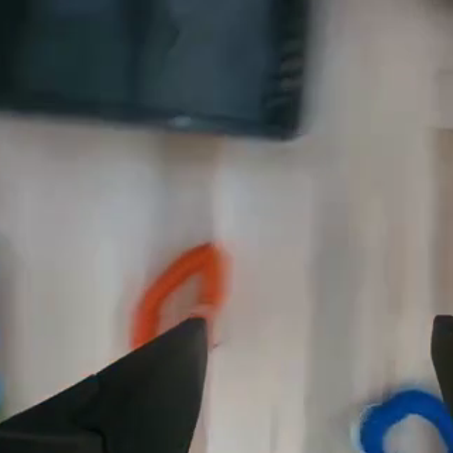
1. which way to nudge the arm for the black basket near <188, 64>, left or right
left
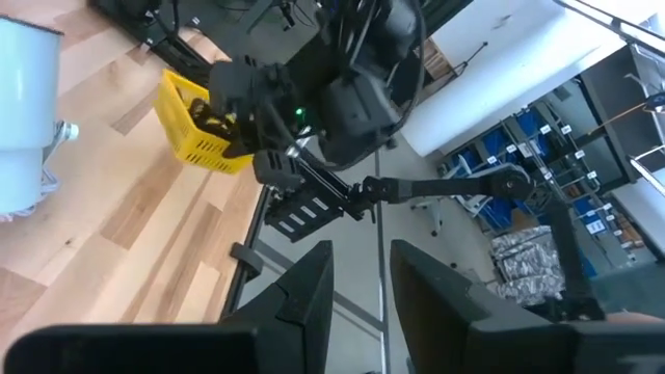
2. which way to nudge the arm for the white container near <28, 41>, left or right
left
